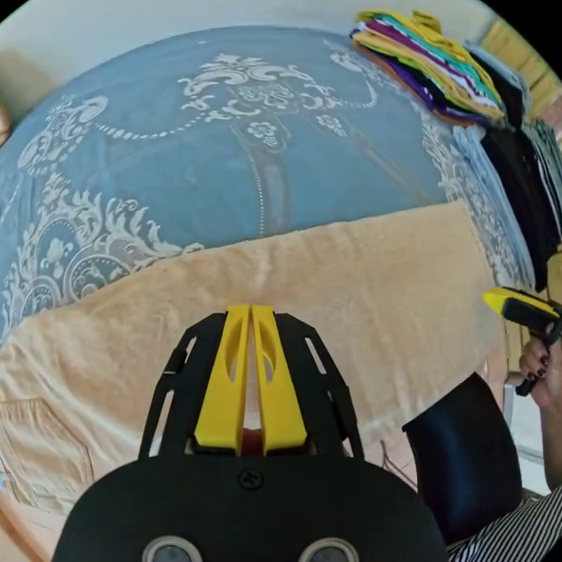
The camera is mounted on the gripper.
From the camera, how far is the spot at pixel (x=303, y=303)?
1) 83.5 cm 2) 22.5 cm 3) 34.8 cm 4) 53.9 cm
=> 2)
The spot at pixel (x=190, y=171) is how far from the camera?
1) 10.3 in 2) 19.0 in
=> 1)
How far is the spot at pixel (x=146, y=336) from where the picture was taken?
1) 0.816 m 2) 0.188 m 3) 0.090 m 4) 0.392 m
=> 2)
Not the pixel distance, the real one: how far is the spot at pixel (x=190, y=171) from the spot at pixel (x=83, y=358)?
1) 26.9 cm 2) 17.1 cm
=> 1)
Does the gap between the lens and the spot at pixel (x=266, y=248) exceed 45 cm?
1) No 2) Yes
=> 1)
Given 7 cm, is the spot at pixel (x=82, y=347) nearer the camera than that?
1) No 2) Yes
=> 1)
